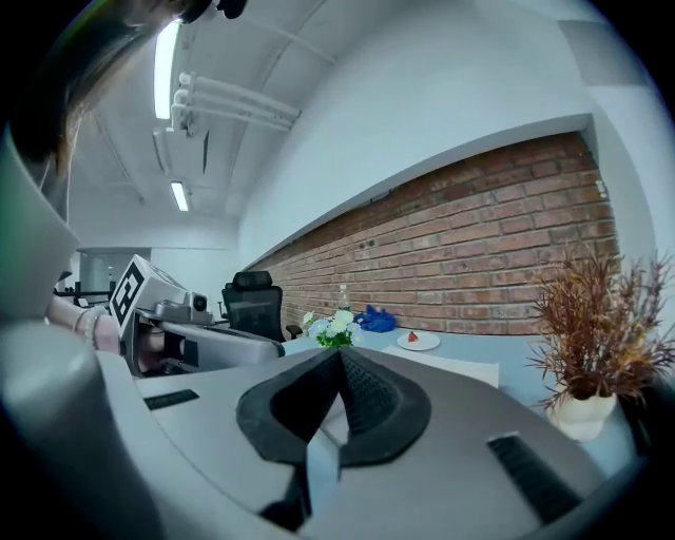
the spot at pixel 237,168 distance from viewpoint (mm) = 2368
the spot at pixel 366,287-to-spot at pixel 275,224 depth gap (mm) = 741
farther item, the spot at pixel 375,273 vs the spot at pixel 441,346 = spot at pixel 375,273
